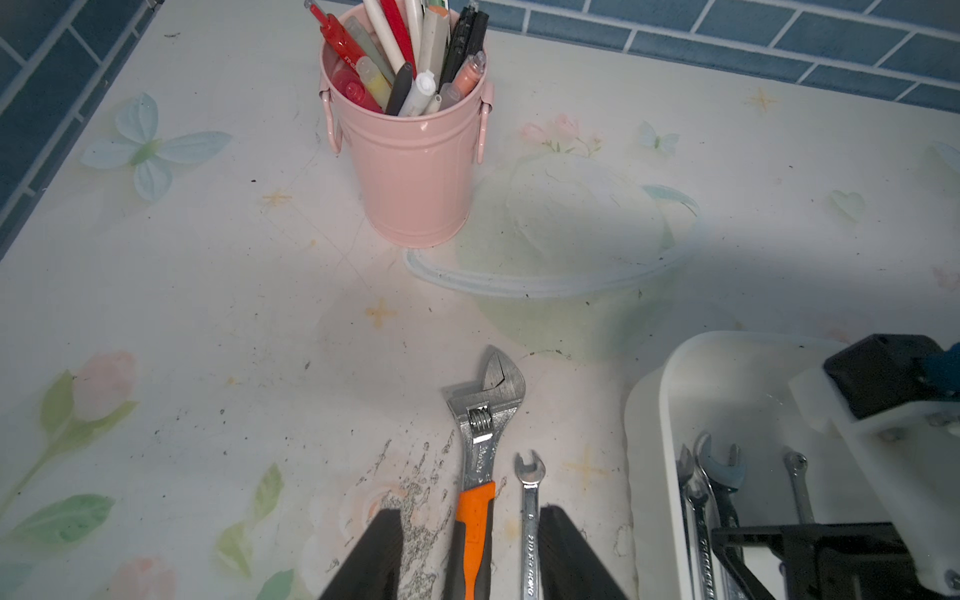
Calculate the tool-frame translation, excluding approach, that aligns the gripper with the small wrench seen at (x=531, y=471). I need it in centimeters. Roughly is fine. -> Right 4 cm; down 10 cm.
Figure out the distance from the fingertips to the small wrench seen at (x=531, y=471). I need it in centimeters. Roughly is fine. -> 15 cm.
